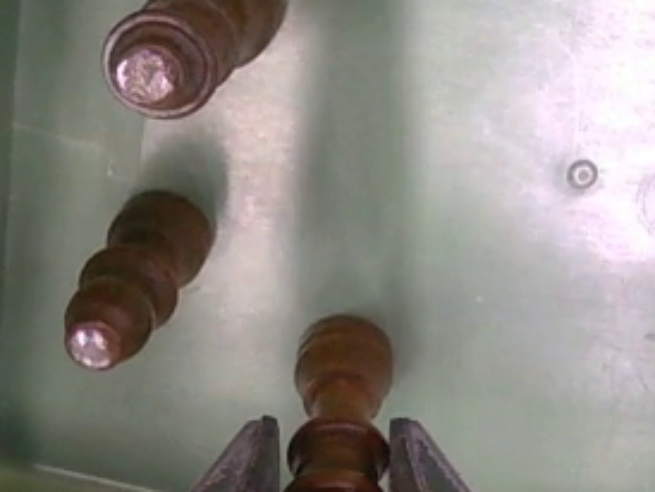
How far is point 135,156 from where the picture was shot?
16.2 centimetres

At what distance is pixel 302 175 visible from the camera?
0.528 ft

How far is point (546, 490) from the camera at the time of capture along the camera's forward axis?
0.183 metres

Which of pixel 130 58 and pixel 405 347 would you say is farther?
pixel 405 347

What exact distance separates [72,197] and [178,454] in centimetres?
5.7

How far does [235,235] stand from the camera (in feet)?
0.547

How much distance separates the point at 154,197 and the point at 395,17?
50mm

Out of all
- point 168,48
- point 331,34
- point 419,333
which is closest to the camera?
point 168,48

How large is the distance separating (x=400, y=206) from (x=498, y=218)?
1.7cm

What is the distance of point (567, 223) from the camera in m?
0.160

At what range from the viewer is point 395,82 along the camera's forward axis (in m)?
0.153

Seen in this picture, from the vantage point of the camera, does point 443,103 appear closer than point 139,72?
No

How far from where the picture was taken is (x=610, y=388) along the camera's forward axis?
0.173m

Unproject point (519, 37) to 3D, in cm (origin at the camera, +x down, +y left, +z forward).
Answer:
(-3.3, -3.0, 14.9)

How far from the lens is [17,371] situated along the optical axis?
0.593 feet

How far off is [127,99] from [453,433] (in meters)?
0.100

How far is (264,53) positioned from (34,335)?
0.070m

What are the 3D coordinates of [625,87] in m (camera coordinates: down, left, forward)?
(-0.025, -0.048, 0.150)

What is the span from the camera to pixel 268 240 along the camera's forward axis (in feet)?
0.546

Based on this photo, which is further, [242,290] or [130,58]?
[242,290]

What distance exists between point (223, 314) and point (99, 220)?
0.091 feet

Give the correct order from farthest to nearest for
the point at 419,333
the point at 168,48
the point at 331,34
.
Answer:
the point at 419,333
the point at 331,34
the point at 168,48

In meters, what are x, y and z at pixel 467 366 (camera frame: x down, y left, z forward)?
(0.023, -0.026, 0.174)
